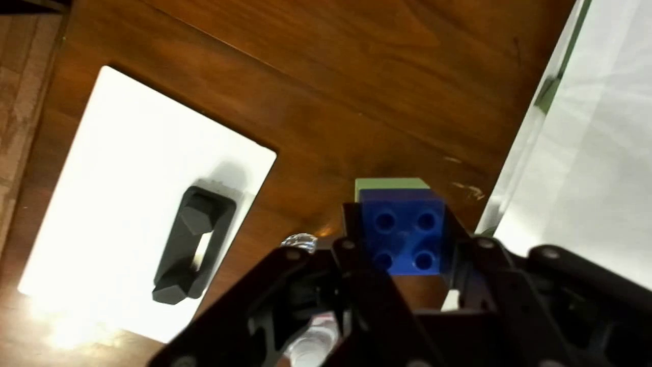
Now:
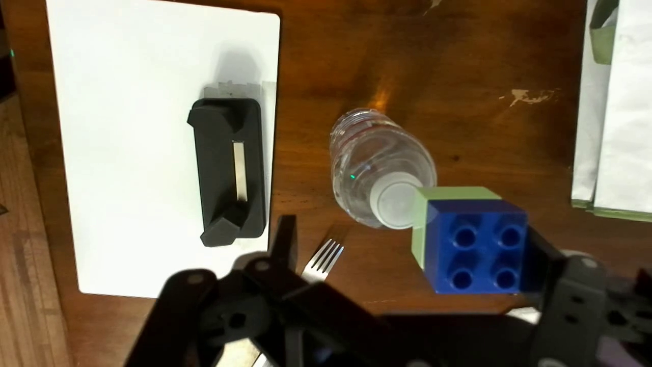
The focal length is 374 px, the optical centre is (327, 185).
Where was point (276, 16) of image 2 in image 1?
[274, 154]
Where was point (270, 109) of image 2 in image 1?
[243, 211]
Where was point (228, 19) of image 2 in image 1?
[238, 142]
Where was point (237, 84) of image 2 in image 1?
[225, 186]
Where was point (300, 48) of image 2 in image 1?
[282, 179]
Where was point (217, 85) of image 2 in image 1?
[210, 181]
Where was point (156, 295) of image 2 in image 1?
[86, 313]
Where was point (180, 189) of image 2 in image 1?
[146, 242]
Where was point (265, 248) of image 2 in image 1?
[195, 306]
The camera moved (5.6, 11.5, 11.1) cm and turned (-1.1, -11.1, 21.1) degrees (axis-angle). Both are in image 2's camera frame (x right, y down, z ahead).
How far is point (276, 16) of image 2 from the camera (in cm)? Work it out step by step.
Match in image 1: (274, 154)
Lens distortion: small
Corrected for the turn = (274, 154) rotated by (1.1, 11.1, -21.1) degrees = (336, 155)
Disparity in y = 155 - 16 = 139 px
Pixels from centre = 155 - 185 = -30 px
Depth = (focal length * move down - pixels from centre * move ahead) / disparity = (374 * 11.5 - (-30) * 11.1) / 139 = (4301 - (-333)) / 139 = 4634 / 139 = 33.3 cm
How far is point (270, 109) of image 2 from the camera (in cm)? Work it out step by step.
Match in image 1: (243, 211)
Lens distortion: small
Corrected for the turn = (243, 211) rotated by (1.1, 11.1, -21.1) degrees = (329, 218)
Disparity in y = 218 - 109 = 109 px
Pixels from centre = 218 - 185 = 33 px
Depth = (focal length * move down - pixels from centre * move ahead) / disparity = (374 * 11.5 - 33 * 11.1) / 109 = (4301 - 366.3) / 109 = 3934.7 / 109 = 36.1 cm
